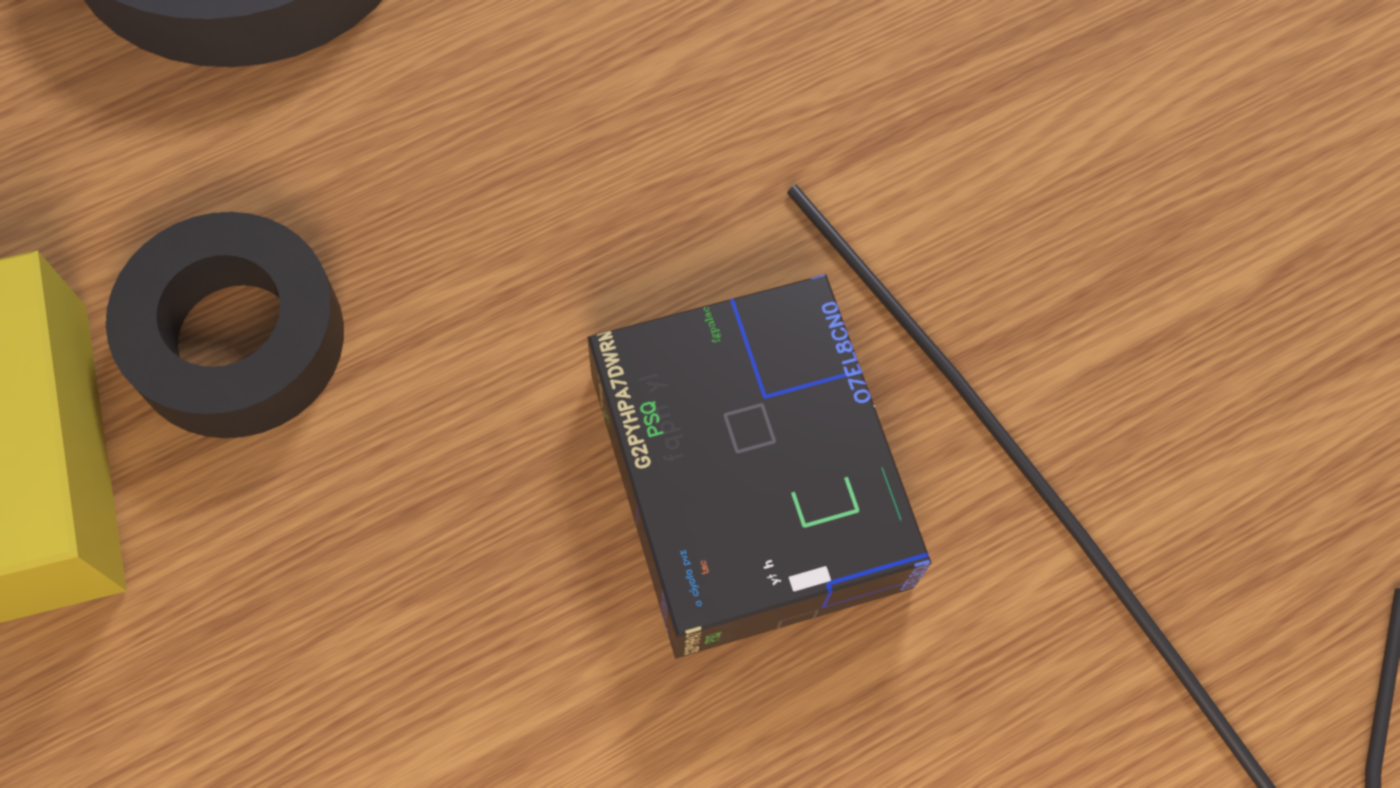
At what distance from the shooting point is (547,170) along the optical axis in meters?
0.426

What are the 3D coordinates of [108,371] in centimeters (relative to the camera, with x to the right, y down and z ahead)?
(-16.0, -0.6, 40.0)

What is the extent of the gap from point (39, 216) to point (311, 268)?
0.289 feet

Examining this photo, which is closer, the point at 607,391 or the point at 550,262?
the point at 607,391

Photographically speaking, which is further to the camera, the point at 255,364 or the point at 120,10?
the point at 120,10

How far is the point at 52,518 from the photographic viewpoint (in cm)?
34.7

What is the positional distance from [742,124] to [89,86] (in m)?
0.191

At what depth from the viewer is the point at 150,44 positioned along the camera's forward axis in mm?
431

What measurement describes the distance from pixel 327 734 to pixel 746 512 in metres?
0.118

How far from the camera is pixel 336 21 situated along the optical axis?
434 millimetres

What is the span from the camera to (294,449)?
394 millimetres

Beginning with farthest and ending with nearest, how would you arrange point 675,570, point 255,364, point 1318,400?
1. point 1318,400
2. point 255,364
3. point 675,570

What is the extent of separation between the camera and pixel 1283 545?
15.46 inches

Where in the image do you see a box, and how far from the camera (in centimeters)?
(754, 465), 36.6 centimeters

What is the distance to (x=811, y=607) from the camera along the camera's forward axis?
36.6 centimetres

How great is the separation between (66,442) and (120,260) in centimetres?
7.3

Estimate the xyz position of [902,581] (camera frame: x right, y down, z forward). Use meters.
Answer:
(0.051, 0.047, 0.370)

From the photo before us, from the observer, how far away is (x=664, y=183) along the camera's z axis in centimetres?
42.6
